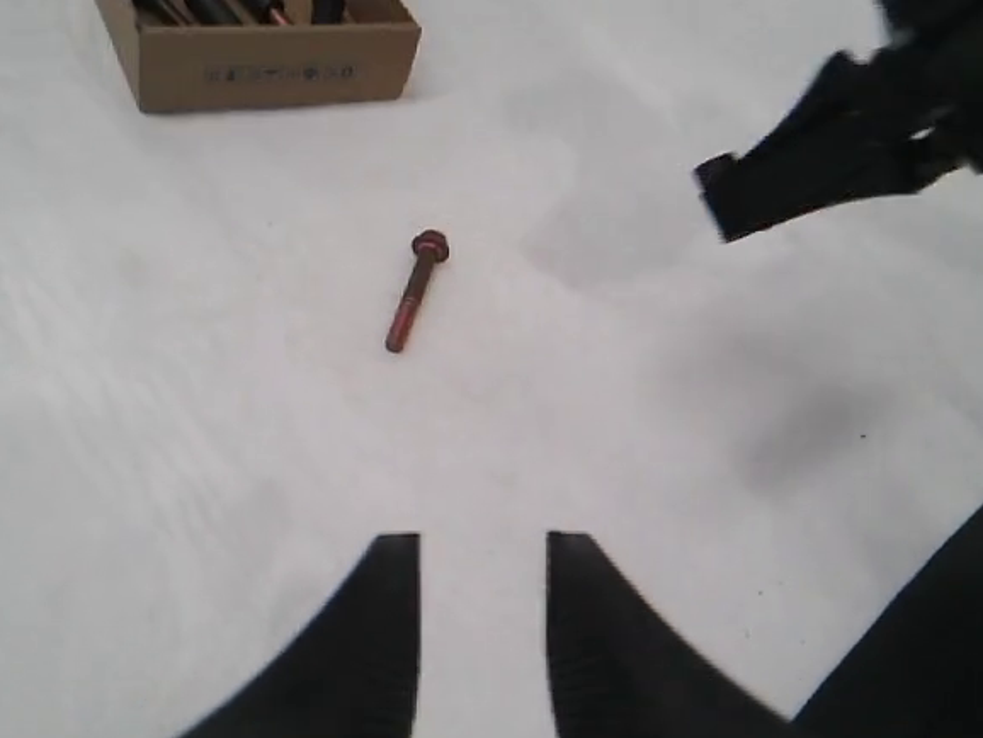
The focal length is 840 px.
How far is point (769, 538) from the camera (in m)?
0.42
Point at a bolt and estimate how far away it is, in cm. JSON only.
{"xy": [414, 293], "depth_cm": 41.3}
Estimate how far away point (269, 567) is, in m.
0.33
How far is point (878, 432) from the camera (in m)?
0.48
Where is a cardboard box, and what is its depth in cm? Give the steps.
Location: (259, 68)
Edges: (118, 56), (414, 56)
Span in the image = 414 − 118 = 296 px
Actual span ≈ 15.3 cm
Depth = focal length × actual span / span in the image = 840 × 15.3 / 296 = 43.4 cm
